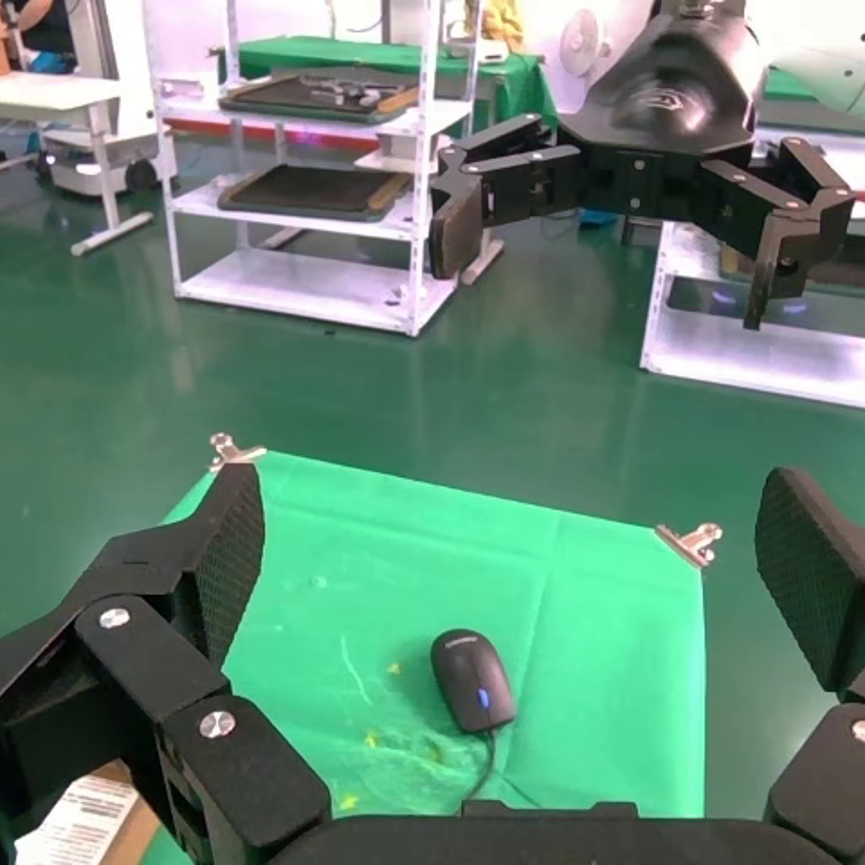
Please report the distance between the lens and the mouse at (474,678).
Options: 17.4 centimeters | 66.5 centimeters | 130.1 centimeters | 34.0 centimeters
66.5 centimeters
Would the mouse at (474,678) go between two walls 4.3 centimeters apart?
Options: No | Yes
No
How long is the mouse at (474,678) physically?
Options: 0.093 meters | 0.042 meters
0.093 meters
